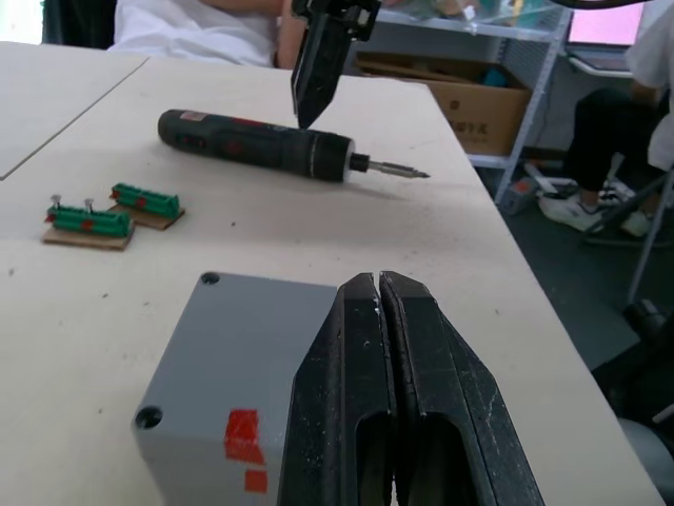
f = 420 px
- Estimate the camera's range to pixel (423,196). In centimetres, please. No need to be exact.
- 36 centimetres.
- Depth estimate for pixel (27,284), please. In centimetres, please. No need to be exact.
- 23 centimetres.
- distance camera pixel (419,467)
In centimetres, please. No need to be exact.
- 6 centimetres.
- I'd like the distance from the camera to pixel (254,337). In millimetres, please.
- 151 millimetres.
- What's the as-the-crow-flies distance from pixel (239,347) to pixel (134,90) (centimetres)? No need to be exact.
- 45 centimetres.
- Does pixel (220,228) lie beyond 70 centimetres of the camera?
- No.
